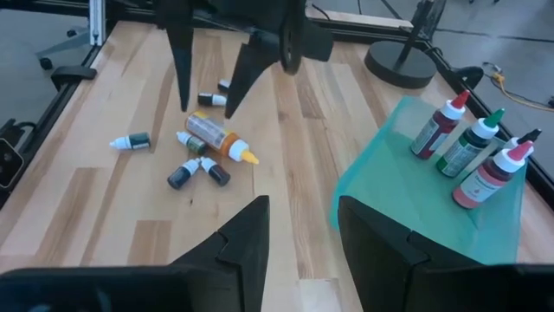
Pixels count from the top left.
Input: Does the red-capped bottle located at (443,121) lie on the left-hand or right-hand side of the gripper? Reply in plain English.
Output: The red-capped bottle located at (443,121) is positioned to the gripper's right.
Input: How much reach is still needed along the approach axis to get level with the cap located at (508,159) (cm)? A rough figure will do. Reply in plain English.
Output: Only counting the approach direction, the cap located at (508,159) is forward of the fingertip plane by 21 cm.
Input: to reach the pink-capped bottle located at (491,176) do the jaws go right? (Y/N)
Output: Y.
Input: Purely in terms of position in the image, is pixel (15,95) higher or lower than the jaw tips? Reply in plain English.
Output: In the image, pixel (15,95) appears higher than the jaw tips.
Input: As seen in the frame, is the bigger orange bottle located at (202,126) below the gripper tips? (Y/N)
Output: N.
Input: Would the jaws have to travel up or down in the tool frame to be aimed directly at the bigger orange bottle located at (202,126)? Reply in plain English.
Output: For pointing at the bigger orange bottle located at (202,126), the required vertical shift in the gripper frame is down.
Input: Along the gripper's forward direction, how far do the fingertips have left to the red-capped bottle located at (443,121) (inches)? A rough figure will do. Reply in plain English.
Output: Moving straight along its axis, the tool tip reaches the level of the red-capped bottle located at (443,121) after 12 in.
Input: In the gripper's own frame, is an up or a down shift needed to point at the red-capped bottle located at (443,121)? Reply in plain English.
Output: In the gripper's frame, the vertical direction toward the red-capped bottle located at (443,121) is down.
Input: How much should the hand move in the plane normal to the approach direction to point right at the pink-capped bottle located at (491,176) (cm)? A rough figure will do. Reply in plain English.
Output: The in-plane displacement from the gripper axis to the pink-capped bottle located at (491,176) amounts to 26 cm right and 9 cm down.
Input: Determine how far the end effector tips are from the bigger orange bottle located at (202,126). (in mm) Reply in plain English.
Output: The gap from the gripper tips to the bigger orange bottle located at (202,126) is around 303 mm.
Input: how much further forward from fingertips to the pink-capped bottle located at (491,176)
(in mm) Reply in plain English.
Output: The axial distance from the jaws to the pink-capped bottle located at (491,176) is 222 mm.
